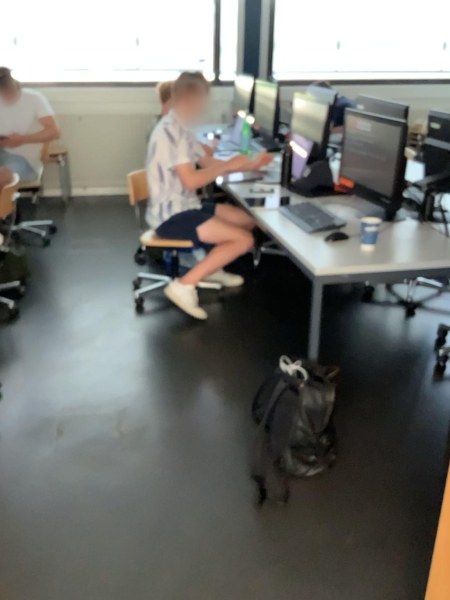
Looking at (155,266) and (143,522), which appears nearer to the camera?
(143,522)

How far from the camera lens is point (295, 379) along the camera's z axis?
2.48 meters

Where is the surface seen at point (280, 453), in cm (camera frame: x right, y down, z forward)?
(20, 57, 248)

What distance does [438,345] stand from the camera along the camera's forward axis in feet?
11.9

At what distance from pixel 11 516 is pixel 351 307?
2490 millimetres

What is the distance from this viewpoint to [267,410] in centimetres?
257

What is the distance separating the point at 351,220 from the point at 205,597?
1.93 metres

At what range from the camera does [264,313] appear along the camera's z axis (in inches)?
158

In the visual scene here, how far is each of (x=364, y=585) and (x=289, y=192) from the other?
7.81 feet

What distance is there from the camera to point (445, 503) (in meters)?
1.45

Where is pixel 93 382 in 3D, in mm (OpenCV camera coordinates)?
(-629, 393, 3180)

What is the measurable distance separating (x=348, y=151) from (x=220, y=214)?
37.9 inches

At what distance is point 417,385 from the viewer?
3.21 meters

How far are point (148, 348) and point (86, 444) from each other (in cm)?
92

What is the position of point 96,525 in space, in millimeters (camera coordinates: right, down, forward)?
(-435, 763, 2248)

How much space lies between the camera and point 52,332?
3.69m

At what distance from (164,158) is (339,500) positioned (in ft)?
7.34

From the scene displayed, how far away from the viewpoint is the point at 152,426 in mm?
2839

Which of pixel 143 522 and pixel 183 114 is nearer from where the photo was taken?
pixel 143 522

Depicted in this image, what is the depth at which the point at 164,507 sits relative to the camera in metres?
2.35
